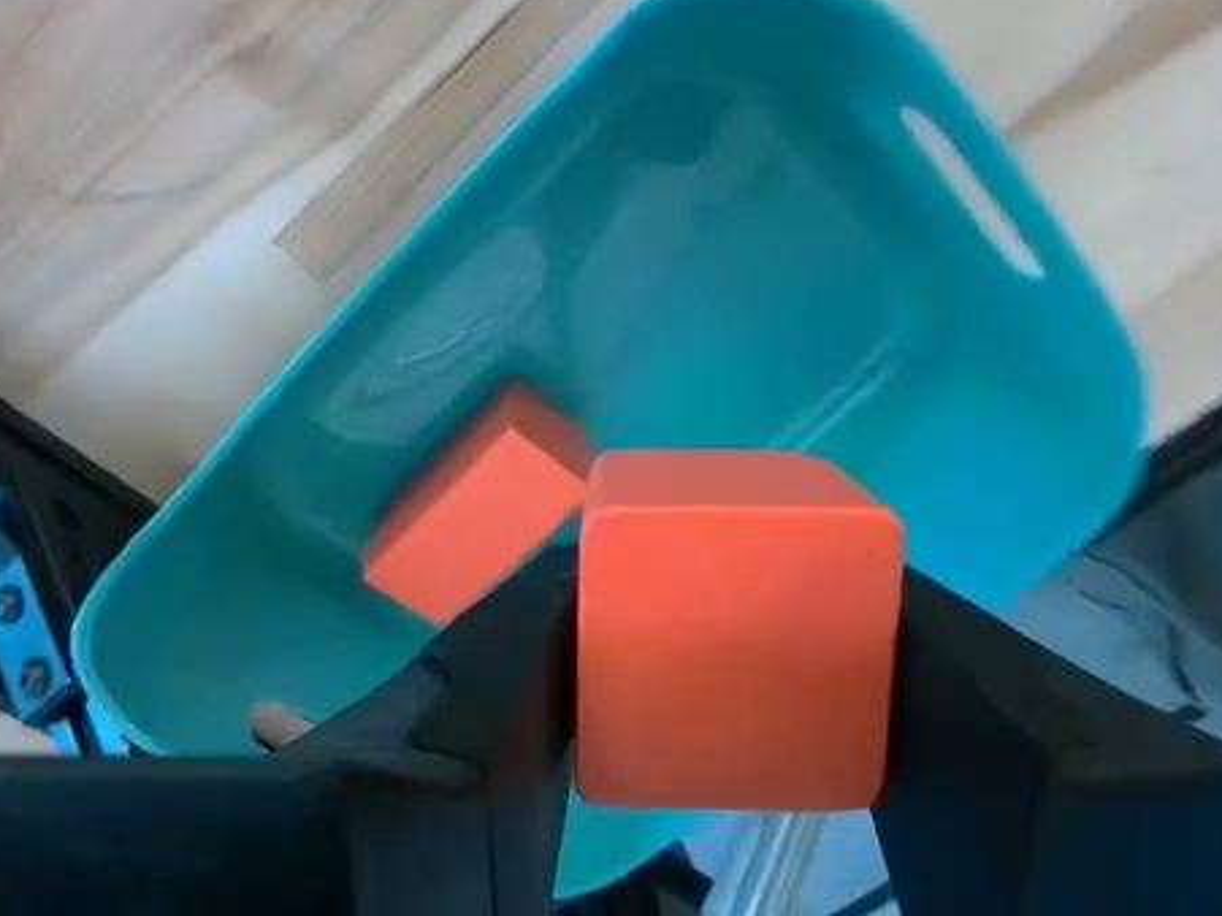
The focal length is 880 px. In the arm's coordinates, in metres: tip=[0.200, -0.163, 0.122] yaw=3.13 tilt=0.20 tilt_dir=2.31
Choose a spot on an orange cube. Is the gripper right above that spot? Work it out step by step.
Orange cube: at (741, 546)
Going straight down, the gripper lands at: (715, 589)
Gap right in the image ≈ -0.003 m
Gap up in the image ≈ 0.022 m
Image right, in the arm's axes = (cos(yaw), sin(yaw)) = (cos(3.13), sin(3.13)) = (-1.000, 0.012)
Image up, in the arm's axes = (-sin(yaw), cos(yaw)) = (-0.012, -1.000)
Move = gap right × image right + gap up × image up = -0.003 × (-1.000, 0.012) + 0.022 × (-0.012, -1.000) = (0.003, -0.022) m
Goal = tip + move = (0.200, -0.163) + (0.003, -0.022) = (0.203, -0.185) m
Length of the move = √(0.003² + (-0.022)²) = 0.022 m
Lined up (within 0.02 m)? 0.022 ≥ 0.02, so no
